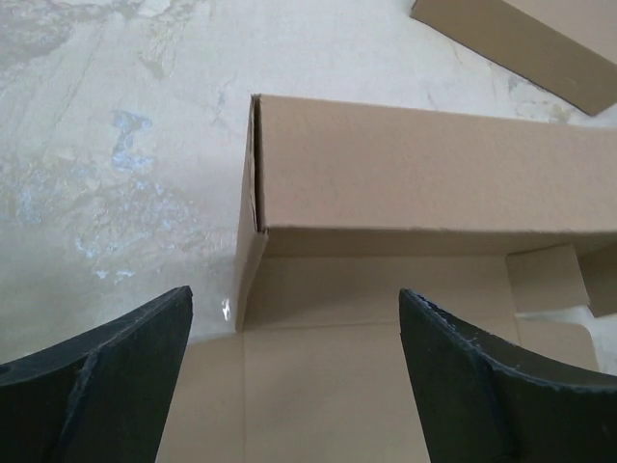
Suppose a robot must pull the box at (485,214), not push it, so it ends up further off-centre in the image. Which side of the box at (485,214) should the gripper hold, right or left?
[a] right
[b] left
[a]

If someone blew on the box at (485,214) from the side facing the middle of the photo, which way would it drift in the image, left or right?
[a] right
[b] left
[a]

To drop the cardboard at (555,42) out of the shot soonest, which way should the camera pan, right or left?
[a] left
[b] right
[a]

